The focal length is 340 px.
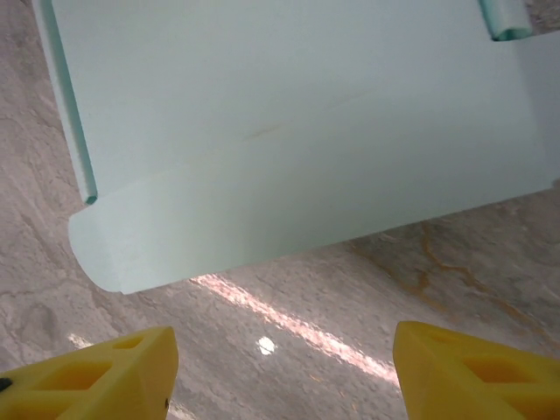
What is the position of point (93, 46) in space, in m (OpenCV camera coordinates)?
(-0.074, -0.064, 0.133)

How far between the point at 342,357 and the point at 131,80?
0.458 ft

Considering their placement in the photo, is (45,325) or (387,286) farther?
(45,325)

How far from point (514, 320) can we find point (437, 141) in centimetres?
7.9

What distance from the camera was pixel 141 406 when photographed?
2.89 inches

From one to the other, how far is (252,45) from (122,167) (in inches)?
2.60

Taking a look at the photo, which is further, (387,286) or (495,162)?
(387,286)

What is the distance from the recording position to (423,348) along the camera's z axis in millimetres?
76

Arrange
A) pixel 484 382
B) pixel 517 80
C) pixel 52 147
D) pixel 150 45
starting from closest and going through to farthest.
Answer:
pixel 484 382, pixel 517 80, pixel 150 45, pixel 52 147

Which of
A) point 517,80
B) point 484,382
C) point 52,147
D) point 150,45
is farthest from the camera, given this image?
point 52,147

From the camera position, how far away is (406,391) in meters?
0.087

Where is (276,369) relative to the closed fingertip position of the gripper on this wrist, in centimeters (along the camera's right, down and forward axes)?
(-0.3, 3.8, 6.3)

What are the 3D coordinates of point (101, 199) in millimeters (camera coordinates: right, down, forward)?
(-71, -4, 133)

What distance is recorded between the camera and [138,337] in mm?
83

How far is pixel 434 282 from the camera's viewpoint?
13.1 centimetres

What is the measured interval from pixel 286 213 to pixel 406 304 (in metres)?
0.068

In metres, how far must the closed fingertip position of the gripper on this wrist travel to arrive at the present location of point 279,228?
0.032

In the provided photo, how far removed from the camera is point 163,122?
12.2 centimetres

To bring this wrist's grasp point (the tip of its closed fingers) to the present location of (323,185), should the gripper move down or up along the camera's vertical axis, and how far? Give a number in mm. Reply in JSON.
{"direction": "up", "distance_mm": 43}

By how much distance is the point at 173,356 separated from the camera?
94 millimetres

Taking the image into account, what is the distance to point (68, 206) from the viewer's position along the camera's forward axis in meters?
0.197

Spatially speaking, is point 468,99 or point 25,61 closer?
point 468,99

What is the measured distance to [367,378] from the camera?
0.465 ft

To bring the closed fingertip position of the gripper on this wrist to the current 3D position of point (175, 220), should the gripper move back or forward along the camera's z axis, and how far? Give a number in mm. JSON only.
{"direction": "forward", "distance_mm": 27}

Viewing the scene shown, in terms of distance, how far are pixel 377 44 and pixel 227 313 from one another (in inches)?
5.10

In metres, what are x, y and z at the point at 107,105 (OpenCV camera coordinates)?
(-0.067, -0.040, 0.131)
